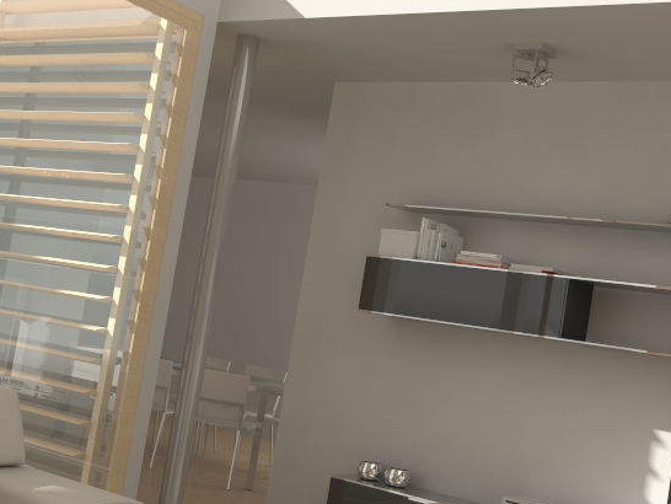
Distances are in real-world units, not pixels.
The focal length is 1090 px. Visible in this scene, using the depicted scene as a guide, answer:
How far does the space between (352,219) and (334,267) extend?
30cm

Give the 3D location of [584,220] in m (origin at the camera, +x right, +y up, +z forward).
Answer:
(1.22, 0.15, 5.29)

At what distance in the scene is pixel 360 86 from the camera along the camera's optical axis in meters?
6.48

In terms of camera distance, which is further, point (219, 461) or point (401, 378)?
point (219, 461)

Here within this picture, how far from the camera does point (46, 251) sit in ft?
16.3

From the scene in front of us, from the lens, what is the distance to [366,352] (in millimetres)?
6159

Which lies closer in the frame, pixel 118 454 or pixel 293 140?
pixel 118 454

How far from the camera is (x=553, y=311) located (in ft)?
17.0

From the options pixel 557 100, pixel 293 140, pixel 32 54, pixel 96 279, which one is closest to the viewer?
pixel 32 54

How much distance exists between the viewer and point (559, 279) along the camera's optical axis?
520 centimetres

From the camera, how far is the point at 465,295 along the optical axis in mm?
5495

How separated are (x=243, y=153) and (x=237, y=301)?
2.30 meters

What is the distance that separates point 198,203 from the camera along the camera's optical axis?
12.4 metres

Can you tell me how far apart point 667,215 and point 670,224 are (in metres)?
0.14

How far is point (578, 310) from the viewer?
17.3ft

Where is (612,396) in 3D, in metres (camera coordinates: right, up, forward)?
(1.36, -0.71, 5.26)

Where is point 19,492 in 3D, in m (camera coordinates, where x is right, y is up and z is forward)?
(-1.02, -0.77, 3.54)

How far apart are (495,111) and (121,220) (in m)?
2.09

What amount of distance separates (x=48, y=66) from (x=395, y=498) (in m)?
2.69

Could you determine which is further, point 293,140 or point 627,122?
point 293,140

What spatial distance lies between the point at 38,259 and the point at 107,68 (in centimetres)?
95

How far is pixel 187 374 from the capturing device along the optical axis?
570 cm

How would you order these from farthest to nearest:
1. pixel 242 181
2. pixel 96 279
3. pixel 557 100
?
pixel 242 181 → pixel 557 100 → pixel 96 279
